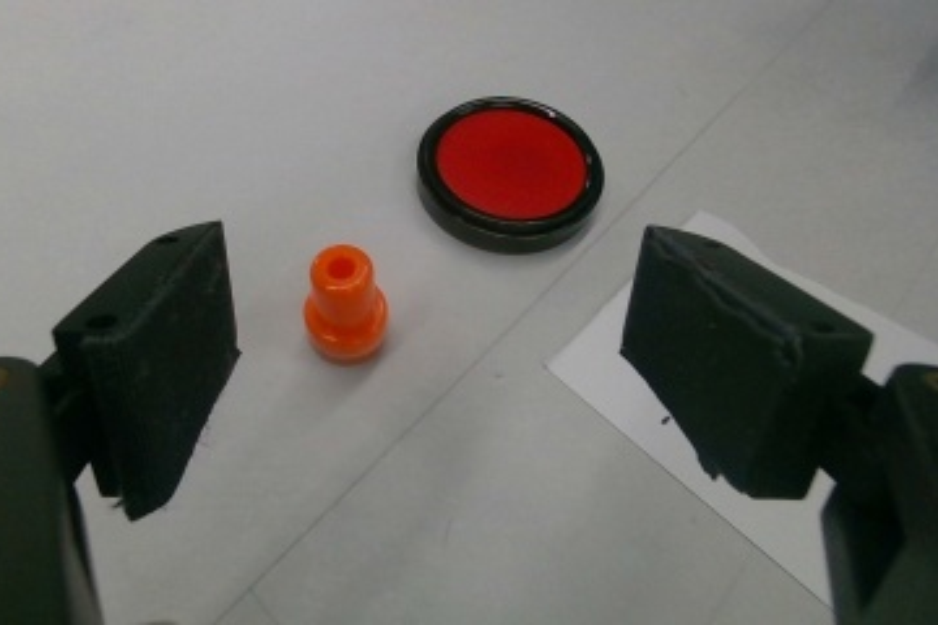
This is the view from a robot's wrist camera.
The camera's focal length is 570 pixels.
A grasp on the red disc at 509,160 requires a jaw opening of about 5.4 centimetres.
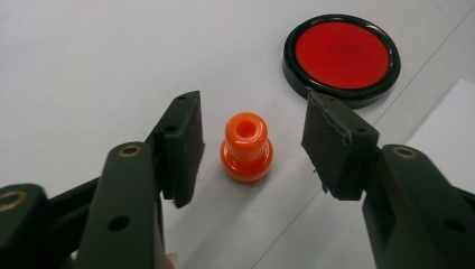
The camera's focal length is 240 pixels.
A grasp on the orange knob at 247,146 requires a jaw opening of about 2.5 centimetres.
